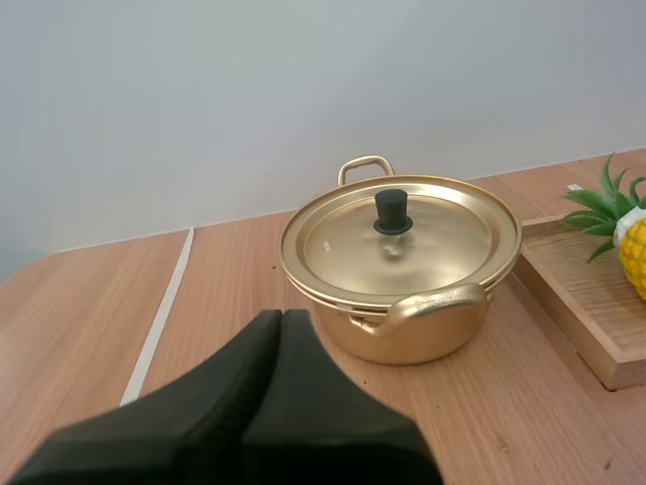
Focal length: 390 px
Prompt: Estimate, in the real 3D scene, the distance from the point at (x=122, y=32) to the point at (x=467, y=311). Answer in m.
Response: 0.404 m

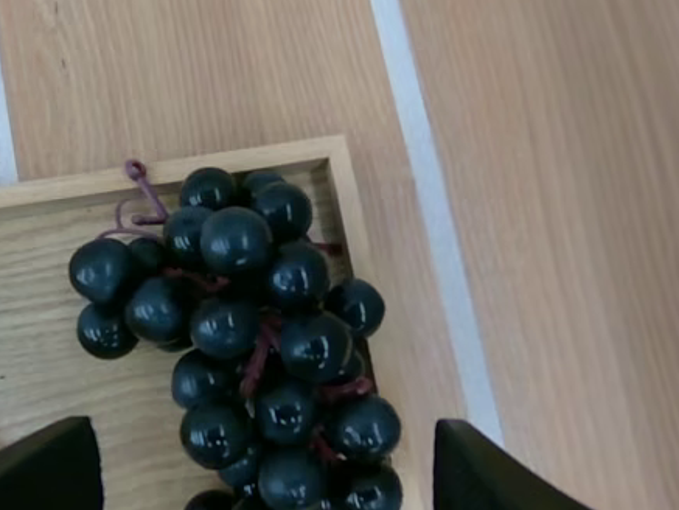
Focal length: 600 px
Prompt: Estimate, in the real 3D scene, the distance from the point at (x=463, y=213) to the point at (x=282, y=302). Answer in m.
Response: 0.104 m

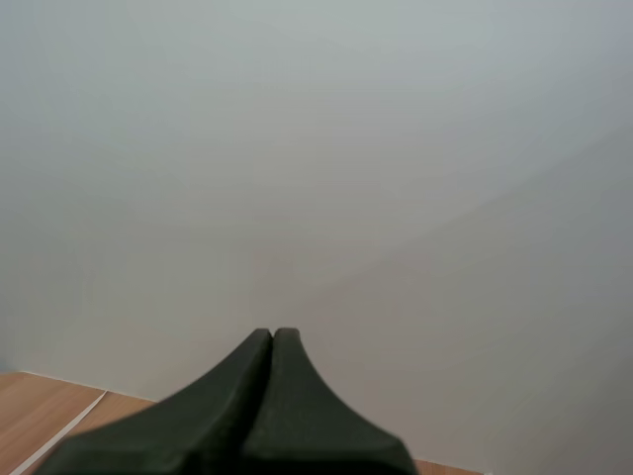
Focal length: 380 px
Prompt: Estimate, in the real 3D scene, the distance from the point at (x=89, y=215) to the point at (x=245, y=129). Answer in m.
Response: 0.282 m

